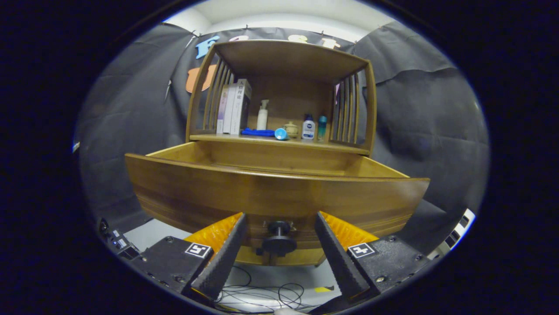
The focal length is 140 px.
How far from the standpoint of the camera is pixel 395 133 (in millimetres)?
701

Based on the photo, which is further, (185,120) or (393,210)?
(185,120)

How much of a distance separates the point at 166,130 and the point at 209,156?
2.868 ft

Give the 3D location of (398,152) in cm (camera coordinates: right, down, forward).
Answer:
(75.5, -5.9, 69.1)

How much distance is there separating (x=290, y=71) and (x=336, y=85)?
0.269 m

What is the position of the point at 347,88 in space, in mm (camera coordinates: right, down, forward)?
(289, -366, 503)

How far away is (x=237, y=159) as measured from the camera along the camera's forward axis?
42.5 cm

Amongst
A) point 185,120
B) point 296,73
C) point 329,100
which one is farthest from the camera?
point 185,120

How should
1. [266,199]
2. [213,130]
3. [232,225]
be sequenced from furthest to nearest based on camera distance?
[213,130]
[266,199]
[232,225]

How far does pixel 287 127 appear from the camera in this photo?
618 mm

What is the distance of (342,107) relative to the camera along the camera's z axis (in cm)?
55.6

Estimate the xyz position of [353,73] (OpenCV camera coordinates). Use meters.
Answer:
(0.308, -0.435, 0.440)

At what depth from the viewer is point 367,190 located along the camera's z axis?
14.7 cm

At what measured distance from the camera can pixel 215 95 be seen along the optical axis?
0.444m

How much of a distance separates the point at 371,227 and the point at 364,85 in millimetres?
1266

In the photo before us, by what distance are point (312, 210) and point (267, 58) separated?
0.610m

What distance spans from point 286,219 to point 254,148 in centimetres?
30.6

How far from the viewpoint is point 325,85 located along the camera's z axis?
64.8 cm

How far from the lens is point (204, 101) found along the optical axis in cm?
81.6

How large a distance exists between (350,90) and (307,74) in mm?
233

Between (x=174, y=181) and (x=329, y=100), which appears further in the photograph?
(x=329, y=100)

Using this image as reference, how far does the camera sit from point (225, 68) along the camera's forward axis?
0.444 metres

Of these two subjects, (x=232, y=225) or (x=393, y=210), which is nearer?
(x=232, y=225)
